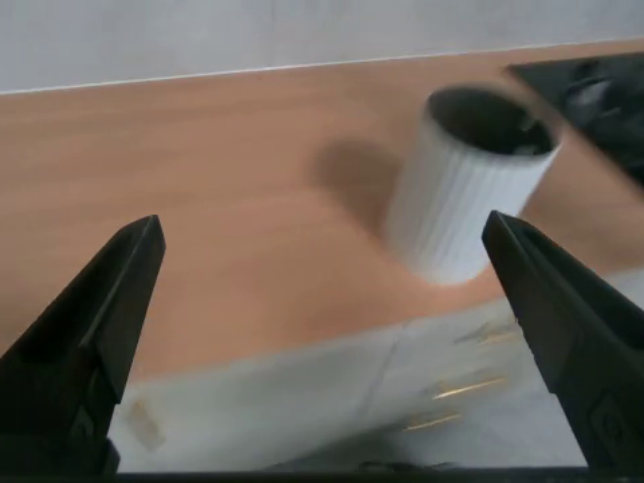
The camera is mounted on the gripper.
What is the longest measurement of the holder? ~227 mm.
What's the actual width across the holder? ~127 mm.
